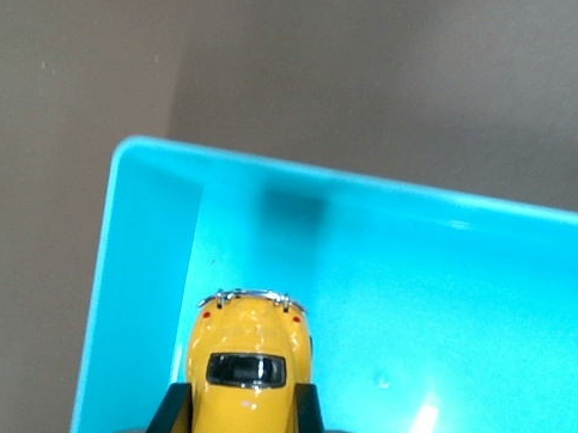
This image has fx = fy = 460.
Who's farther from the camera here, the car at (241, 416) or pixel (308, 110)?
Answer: Pixel (308, 110).
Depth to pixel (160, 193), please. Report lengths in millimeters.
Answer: 281 millimeters.
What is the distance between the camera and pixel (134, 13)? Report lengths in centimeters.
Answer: 34.5 centimeters.
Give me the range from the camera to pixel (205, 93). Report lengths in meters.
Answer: 0.334 meters.
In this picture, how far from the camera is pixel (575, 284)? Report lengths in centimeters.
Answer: 28.6 centimeters.
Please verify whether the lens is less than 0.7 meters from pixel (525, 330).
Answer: Yes.
